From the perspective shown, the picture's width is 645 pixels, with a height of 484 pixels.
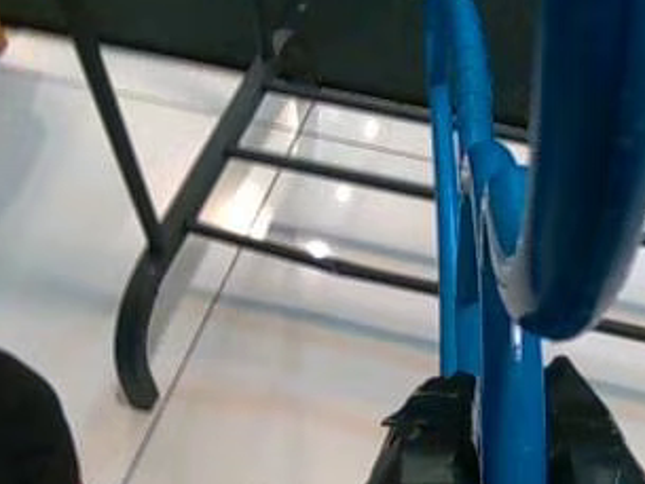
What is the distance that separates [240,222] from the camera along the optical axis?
3.260 ft

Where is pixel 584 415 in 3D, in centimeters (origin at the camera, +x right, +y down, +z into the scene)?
(2.4, 1.6, 7.6)

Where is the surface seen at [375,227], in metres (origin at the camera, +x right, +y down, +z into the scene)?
(0.062, -0.016, 0.972)

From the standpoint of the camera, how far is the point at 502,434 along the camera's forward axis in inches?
2.78

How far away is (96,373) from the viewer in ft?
2.92

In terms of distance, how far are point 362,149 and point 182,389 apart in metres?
0.37

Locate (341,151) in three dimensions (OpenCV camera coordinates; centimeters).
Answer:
(2.5, -11.0, 105.3)

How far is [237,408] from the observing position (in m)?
0.85

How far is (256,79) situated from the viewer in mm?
949

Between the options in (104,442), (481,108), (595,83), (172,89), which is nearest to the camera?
(595,83)

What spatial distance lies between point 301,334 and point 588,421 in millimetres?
826

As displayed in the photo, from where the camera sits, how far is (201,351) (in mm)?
896

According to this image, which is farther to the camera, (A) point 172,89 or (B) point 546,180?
(A) point 172,89

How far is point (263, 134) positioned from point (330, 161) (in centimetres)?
9.5

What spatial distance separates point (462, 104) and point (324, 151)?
3.123ft

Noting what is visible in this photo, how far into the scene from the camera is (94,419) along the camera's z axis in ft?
2.82

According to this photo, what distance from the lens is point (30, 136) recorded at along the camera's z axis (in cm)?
110.4

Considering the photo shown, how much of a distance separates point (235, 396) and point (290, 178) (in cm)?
28.7

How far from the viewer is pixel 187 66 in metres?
1.17

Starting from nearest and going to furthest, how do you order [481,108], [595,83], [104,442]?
[595,83] < [481,108] < [104,442]

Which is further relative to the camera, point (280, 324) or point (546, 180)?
point (280, 324)

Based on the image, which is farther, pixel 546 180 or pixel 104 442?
pixel 104 442

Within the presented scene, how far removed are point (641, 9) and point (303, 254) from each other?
78.4 cm
